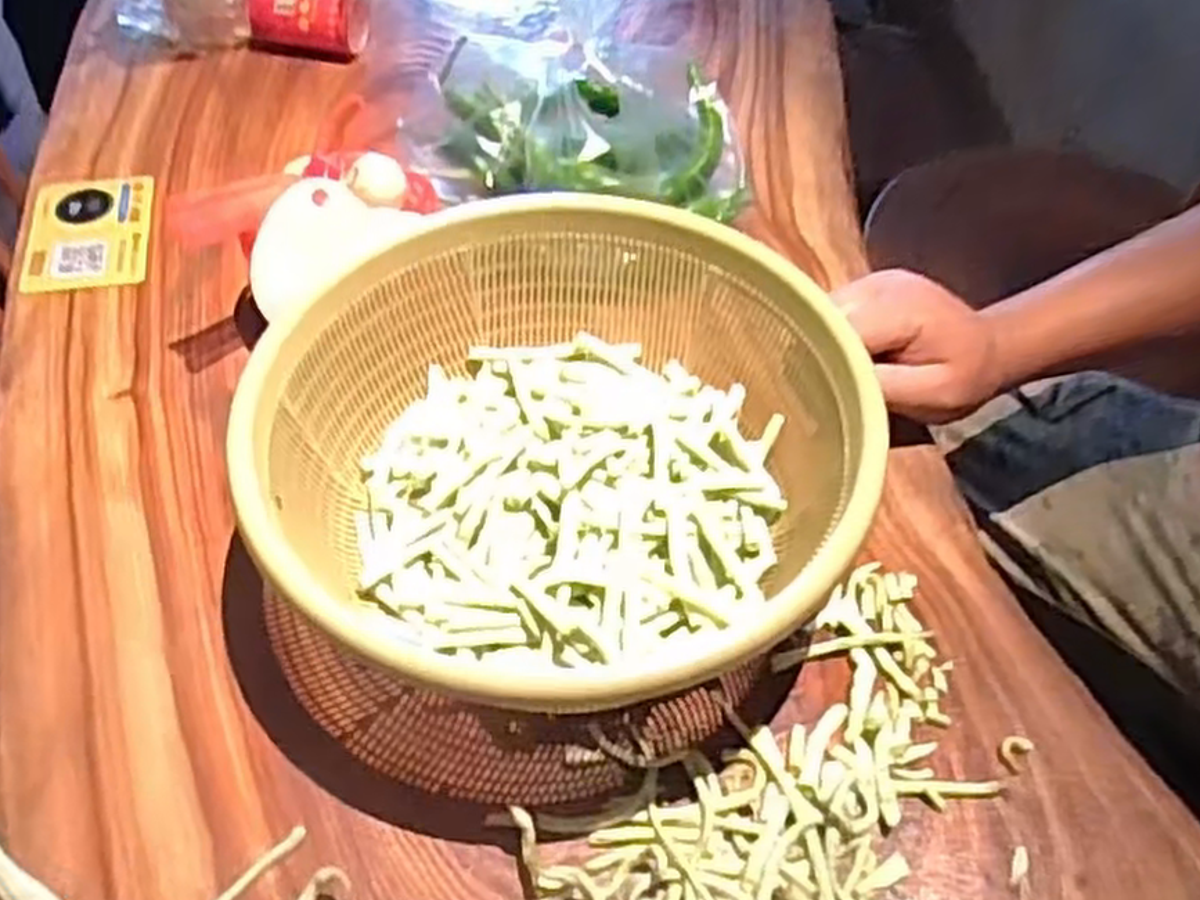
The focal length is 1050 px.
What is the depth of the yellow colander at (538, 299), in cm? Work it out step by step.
Edges: (228, 454), (886, 454)
Real size ≈ 36.5 cm
Size in pixels = 886 - 228 = 658 px
Distance from the camera = focal length × real size / size in pixels = 1050 × 36.5 / 658 = 58.2 cm
